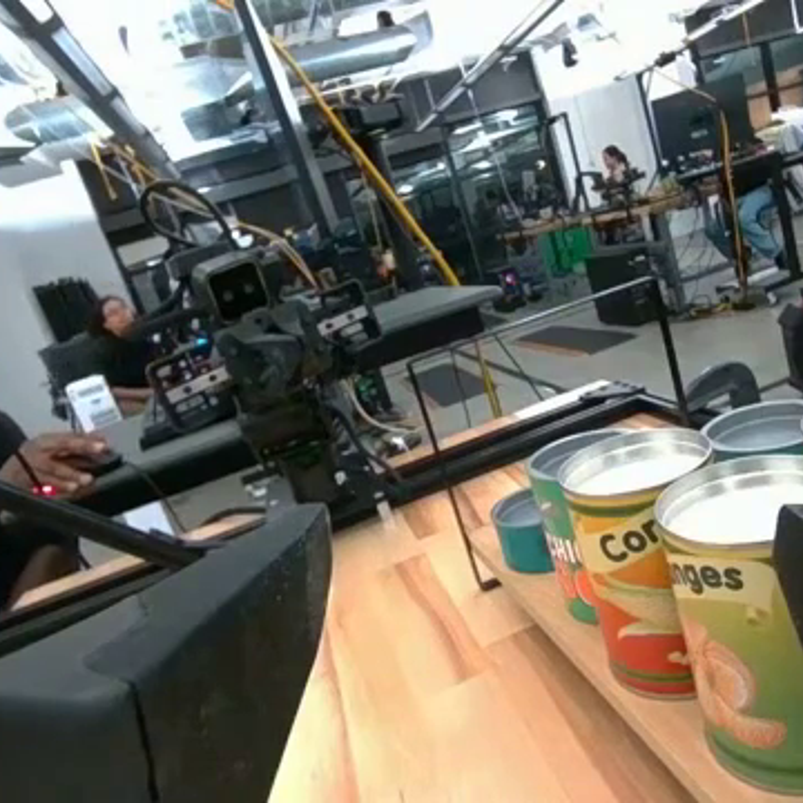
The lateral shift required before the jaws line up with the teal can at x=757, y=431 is 118 millimeters to the right.
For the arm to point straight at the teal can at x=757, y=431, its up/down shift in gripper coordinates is 82 millimeters down.
